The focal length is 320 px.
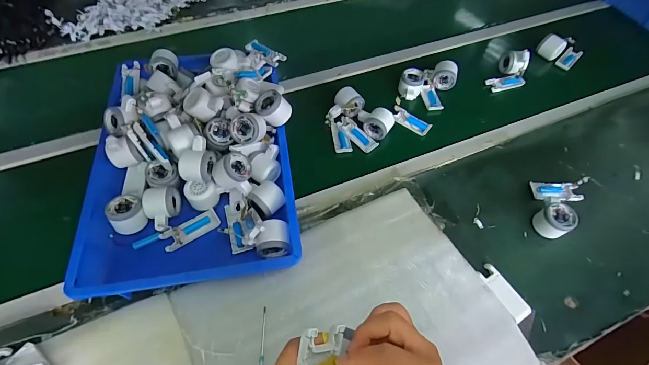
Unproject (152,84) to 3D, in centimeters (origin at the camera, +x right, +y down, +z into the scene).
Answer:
(-36.8, -21.0, 69.1)

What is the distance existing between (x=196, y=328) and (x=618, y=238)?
836mm

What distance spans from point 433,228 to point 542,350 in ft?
0.85

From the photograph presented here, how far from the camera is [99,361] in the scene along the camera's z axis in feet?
1.60

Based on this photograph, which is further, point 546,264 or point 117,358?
point 546,264

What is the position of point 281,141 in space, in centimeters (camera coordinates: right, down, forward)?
(-8.7, -8.3, 64.9)

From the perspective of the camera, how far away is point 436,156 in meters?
0.73

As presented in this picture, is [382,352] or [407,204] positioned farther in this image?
[407,204]

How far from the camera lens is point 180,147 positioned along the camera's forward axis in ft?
1.96

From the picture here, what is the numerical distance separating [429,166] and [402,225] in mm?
173

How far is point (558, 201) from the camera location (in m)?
0.64

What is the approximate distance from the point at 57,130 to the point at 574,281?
1236 mm

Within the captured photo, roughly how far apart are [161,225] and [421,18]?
1097mm

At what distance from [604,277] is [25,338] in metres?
1.00

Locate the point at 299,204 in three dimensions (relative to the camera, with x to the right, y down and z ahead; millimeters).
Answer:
(-53, 45, 670)

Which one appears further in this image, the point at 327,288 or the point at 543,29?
the point at 543,29

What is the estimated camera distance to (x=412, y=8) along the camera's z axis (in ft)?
3.76

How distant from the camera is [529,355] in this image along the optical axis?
526 millimetres

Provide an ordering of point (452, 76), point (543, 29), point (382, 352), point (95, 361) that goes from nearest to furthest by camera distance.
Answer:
point (382, 352)
point (95, 361)
point (452, 76)
point (543, 29)

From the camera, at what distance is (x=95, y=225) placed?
1.856 feet

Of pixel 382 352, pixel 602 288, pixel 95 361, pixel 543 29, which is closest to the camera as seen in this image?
pixel 382 352

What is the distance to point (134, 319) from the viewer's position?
518 millimetres

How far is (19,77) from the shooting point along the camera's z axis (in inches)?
33.29
